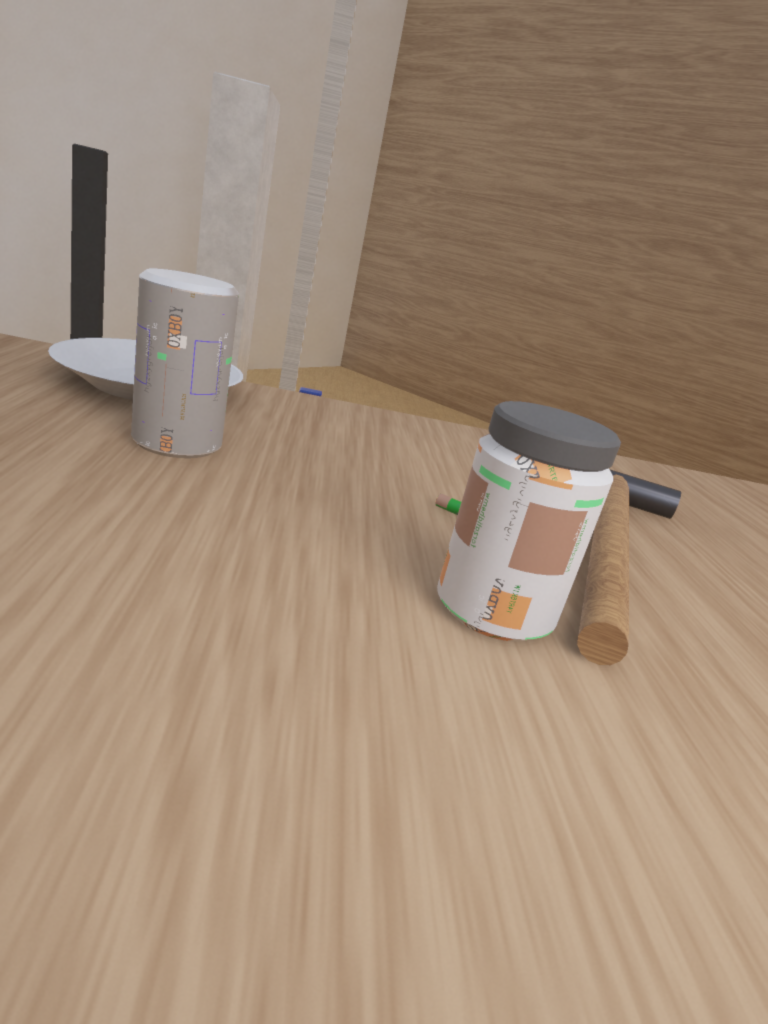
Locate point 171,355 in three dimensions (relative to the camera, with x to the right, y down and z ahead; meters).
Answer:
(-0.143, -0.105, 0.418)

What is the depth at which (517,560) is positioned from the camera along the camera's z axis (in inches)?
11.84

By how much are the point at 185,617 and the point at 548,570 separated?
0.569 feet

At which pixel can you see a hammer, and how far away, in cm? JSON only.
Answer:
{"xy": [612, 566], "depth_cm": 37.9}

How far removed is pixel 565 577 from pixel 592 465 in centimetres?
6.0

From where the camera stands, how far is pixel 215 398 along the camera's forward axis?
44.7 cm

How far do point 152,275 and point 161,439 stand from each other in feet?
0.36

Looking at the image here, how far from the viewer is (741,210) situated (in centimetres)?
269.6

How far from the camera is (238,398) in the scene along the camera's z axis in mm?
622

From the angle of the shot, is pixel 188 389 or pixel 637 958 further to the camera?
pixel 188 389

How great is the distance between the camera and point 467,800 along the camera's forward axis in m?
0.23

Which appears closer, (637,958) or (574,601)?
(637,958)

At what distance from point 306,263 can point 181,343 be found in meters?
1.38

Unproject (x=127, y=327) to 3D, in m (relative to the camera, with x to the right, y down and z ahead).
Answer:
(-1.185, -0.853, 2.872)

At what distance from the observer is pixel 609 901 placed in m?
0.20

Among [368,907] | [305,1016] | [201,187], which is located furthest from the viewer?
[201,187]

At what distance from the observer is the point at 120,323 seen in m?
2.84

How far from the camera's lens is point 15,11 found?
2.10m
